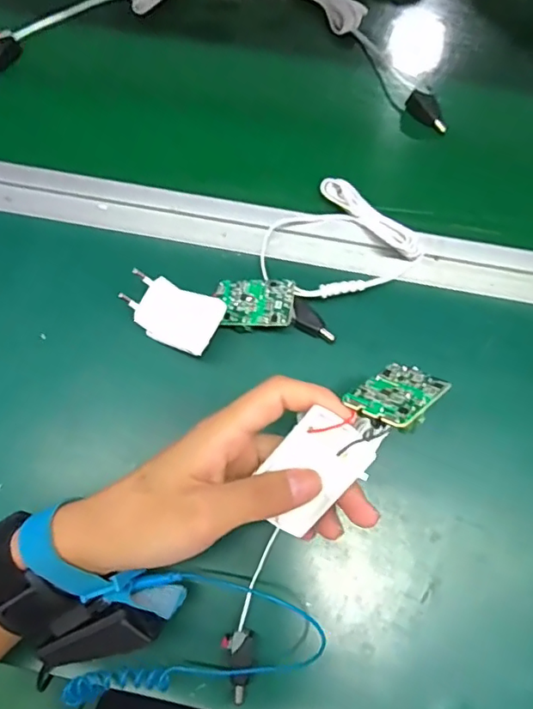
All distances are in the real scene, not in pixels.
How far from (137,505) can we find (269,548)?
0.403 ft

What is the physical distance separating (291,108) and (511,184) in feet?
1.688

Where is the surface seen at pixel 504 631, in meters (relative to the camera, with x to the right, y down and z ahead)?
(0.148, 0.173, 0.333)

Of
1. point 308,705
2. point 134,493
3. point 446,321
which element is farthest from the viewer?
point 446,321

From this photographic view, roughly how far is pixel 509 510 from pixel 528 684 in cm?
10.5

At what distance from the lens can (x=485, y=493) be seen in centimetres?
35.2

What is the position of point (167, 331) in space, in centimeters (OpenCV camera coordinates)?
(-6.4, -1.4, 35.4)

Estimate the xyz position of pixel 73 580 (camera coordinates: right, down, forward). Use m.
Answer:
(-0.095, 0.111, 0.261)

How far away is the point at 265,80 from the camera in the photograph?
63.2 centimetres

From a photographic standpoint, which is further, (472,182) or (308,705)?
(472,182)

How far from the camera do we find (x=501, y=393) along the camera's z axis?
1.211 ft

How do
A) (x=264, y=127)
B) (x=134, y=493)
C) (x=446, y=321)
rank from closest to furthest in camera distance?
(x=134, y=493) < (x=446, y=321) < (x=264, y=127)

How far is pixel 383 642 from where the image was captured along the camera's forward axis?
326 millimetres

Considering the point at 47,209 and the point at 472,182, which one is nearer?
the point at 47,209

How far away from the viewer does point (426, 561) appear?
339 millimetres

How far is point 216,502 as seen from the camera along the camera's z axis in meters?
0.237

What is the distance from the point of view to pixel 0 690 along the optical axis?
0.946m

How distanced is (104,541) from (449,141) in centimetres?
97.1

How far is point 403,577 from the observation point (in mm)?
337

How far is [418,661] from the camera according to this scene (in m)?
0.325

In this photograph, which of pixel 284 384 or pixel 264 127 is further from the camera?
pixel 264 127

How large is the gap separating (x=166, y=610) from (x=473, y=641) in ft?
0.628

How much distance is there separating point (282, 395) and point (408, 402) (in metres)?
0.061
